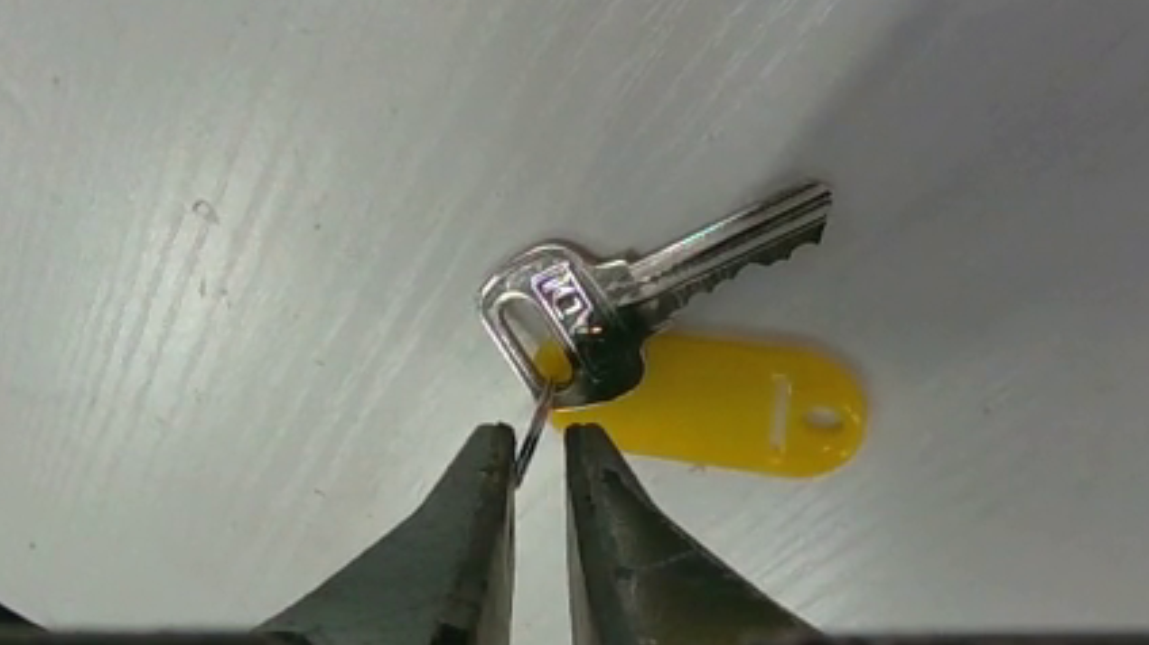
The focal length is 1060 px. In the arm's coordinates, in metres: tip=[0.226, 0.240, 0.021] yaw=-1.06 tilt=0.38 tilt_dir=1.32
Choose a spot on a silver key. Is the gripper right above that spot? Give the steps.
Silver key: pixel (597, 307)
Going straight down, the gripper lands at: (559, 395)
Offset right in the image ≈ 0.005 m
Offset up in the image ≈ 0.015 m
Image right, in the arm's axes = (cos(yaw), sin(yaw)) = (cos(-1.06), sin(-1.06)) = (0.489, -0.872)
Image up, in the arm's axes = (-sin(yaw), cos(yaw)) = (0.872, 0.489)
Move = offset right * image right + offset up * image up = 0.005 * (0.489, -0.872) + 0.015 * (0.872, 0.489) = (0.016, 0.003) m
New position = tip + move = (0.226, 0.240) + (0.016, 0.003) = (0.242, 0.243) m
Distance to move = sqrt(0.016^2 + 0.003^2) = 0.016 m
Lined up (within 0.02 m)? 0.016 < 0.02, so yes
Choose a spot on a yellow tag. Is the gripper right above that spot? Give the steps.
Yellow tag: pixel (730, 402)
Going straight down, the gripper lands at: (559, 395)
Offset right in the image ≈ 0.025 m
Offset up in the image ≈ 0.003 m
Image right, in the arm's axes = (cos(yaw), sin(yaw)) = (cos(-1.06), sin(-1.06)) = (0.489, -0.872)
Image up, in the arm's axes = (-sin(yaw), cos(yaw)) = (0.872, 0.489)
Move = offset right * image right + offset up * image up = 0.025 * (0.489, -0.872) + 0.003 * (0.872, 0.489) = (0.015, -0.020) m
New position = tip + move = (0.226, 0.240) + (0.015, -0.020) = (0.241, 0.220) m
Distance to move = sqrt(0.015^2 + (-0.020)^2) = 0.025 m
Lined up (within 0.02 m)? 0.025 >= 0.02, so no
